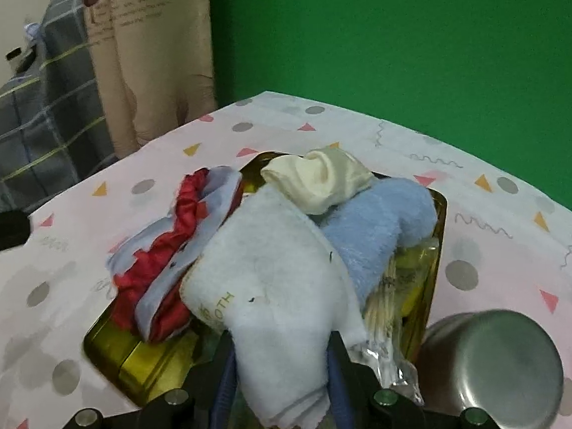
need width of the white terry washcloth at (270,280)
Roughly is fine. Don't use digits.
five centimetres
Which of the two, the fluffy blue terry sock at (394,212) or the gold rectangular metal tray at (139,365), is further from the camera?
the gold rectangular metal tray
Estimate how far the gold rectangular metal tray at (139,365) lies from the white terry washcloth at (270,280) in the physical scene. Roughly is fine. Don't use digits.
fourteen centimetres
